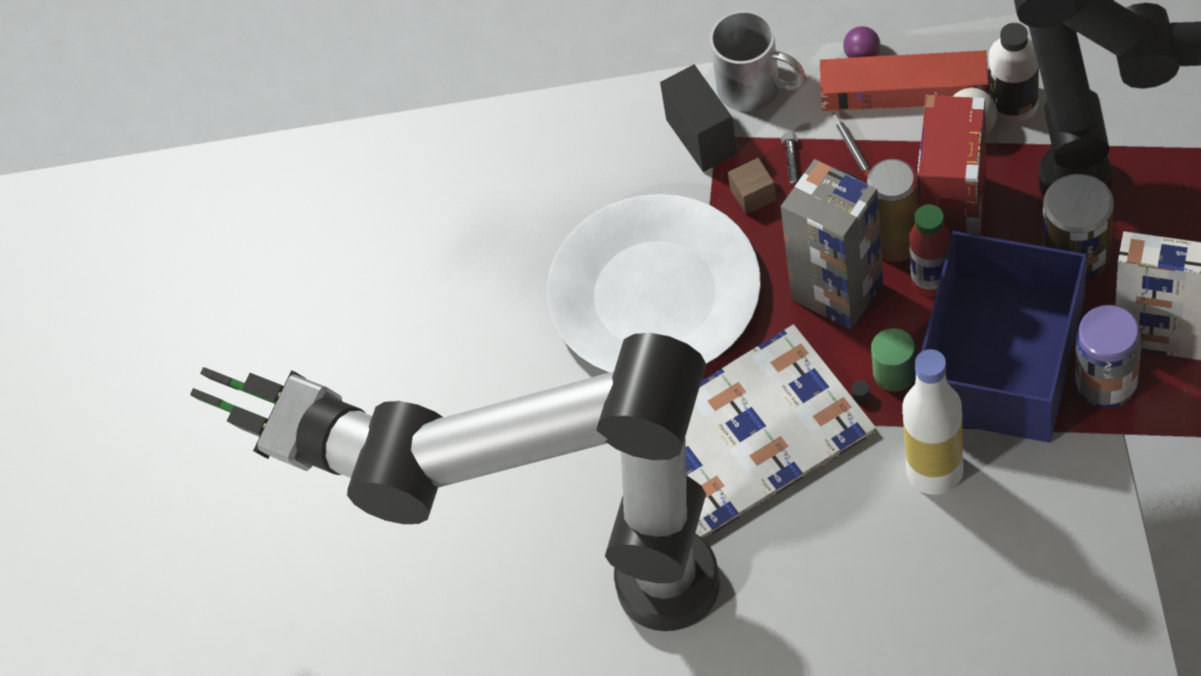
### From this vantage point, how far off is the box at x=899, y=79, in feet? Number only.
11.9

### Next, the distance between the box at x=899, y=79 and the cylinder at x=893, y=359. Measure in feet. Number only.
1.2

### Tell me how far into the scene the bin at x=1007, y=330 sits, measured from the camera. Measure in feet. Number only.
11.4

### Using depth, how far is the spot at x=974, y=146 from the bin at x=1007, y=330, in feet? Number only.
0.7

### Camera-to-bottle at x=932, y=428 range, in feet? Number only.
10.7

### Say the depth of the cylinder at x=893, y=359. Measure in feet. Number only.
11.2

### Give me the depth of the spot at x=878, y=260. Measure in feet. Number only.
11.4

